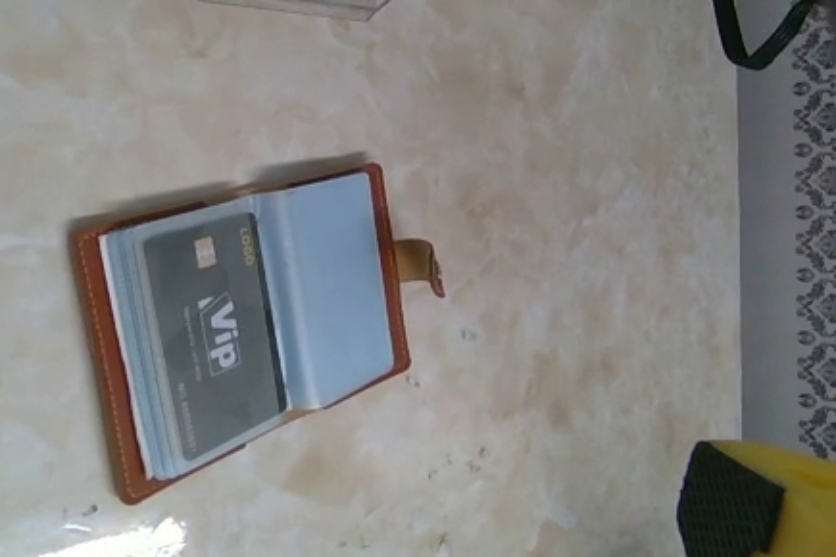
Question: Determine which object is narrower in real life: the card holder at x=325, y=246 or the dark grey VIP card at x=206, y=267.
Answer: The dark grey VIP card

Question: camera fixed. does the dark grey VIP card move left or right to get centred horizontally?
Answer: Right

